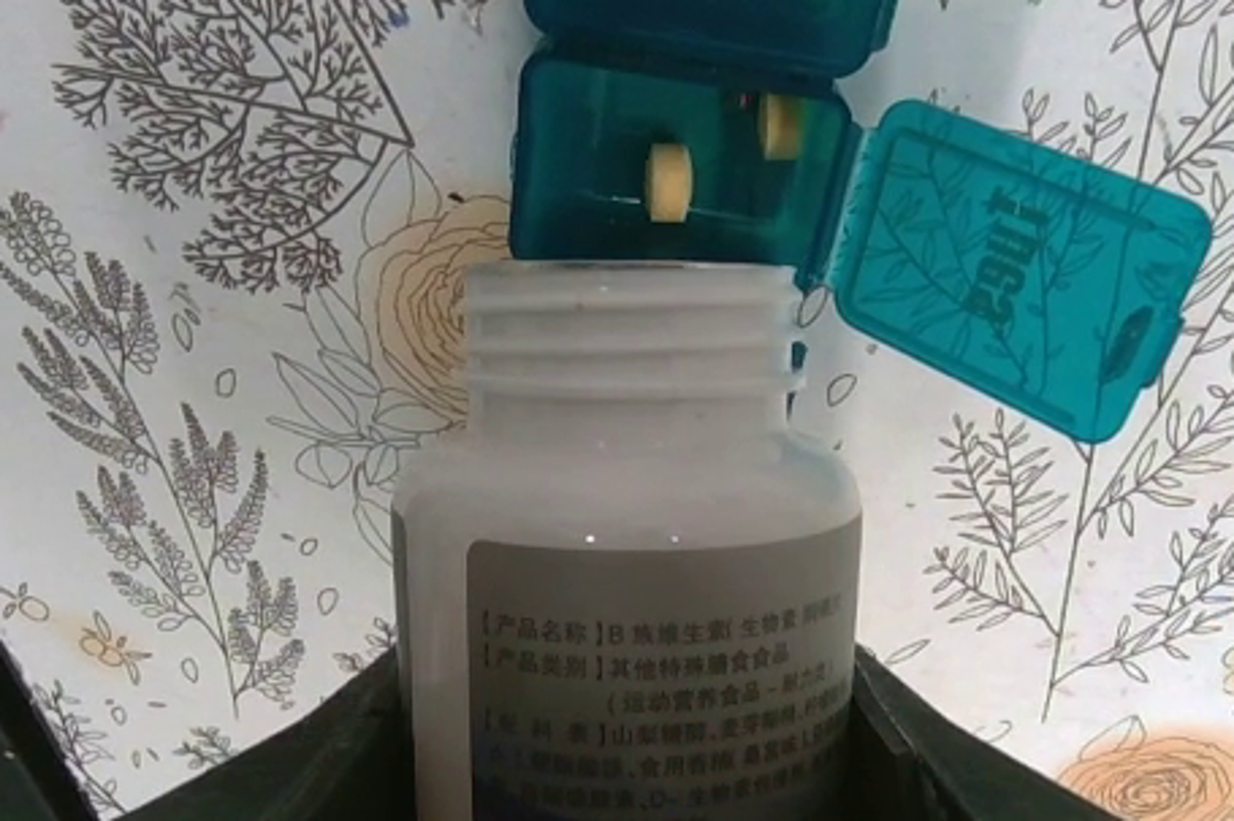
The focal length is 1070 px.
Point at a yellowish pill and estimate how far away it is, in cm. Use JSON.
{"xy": [668, 166], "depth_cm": 12.4}
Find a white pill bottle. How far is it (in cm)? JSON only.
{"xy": [625, 559], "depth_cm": 9.3}
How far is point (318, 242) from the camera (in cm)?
15.5
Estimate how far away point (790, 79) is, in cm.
11.9
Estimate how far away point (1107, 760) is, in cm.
22.0
